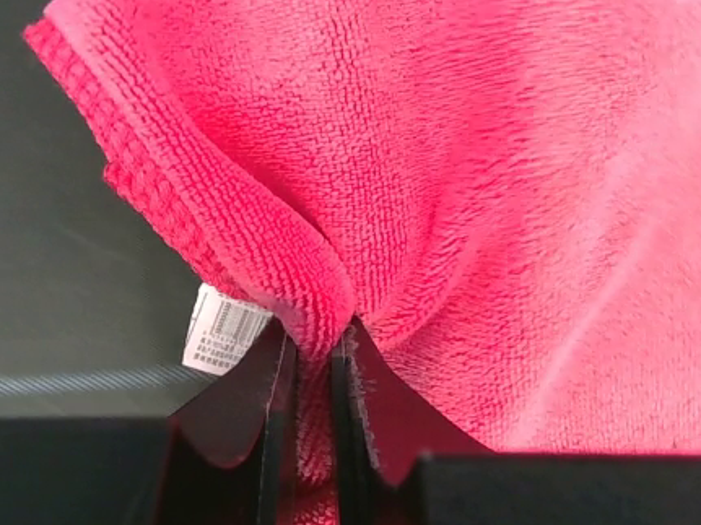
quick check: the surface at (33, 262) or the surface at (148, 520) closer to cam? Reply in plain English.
The surface at (148, 520) is nearer.
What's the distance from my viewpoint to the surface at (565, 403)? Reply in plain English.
Around 5.8 inches.
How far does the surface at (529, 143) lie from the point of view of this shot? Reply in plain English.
Looks like 5.1 inches.
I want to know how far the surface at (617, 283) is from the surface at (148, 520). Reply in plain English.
Roughly 5.0 inches.
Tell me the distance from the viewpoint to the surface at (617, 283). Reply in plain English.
The depth is 5.6 inches.
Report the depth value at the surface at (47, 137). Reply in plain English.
Approximately 5.3 inches.
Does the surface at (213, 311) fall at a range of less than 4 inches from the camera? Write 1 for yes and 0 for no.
0
